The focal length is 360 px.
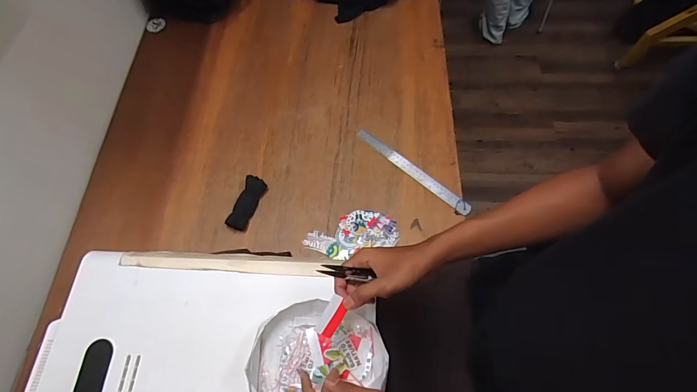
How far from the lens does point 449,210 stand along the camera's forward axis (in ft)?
2.69

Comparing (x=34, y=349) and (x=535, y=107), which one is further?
(x=535, y=107)

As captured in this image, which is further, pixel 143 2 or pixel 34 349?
pixel 143 2

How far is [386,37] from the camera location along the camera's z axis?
3.510 ft

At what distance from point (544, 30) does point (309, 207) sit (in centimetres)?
213.4

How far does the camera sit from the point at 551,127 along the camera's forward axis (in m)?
1.88

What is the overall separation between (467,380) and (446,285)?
0.17 metres

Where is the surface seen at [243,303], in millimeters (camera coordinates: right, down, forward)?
(-171, 177, 588)

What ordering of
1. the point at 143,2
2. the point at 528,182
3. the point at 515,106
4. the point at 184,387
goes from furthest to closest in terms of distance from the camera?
the point at 515,106
the point at 528,182
the point at 143,2
the point at 184,387

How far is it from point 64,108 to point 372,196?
2.532 ft

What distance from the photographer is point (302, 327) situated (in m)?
0.55

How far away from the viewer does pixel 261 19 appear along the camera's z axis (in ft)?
3.66

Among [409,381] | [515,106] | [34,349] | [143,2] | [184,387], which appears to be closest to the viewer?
[184,387]

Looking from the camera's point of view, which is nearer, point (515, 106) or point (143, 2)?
point (143, 2)

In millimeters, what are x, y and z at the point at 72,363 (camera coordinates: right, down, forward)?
(-421, 256, 548)

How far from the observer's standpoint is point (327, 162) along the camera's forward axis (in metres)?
0.88

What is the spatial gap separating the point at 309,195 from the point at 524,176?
1.32 meters

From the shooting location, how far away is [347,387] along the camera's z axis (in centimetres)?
43.3

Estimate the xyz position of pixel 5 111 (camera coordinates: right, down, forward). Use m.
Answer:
(-0.754, -0.186, 0.790)

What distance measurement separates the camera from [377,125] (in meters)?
0.93

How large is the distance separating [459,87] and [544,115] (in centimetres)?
47.2

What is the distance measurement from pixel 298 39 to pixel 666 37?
195.3cm

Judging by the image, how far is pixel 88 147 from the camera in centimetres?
92.0
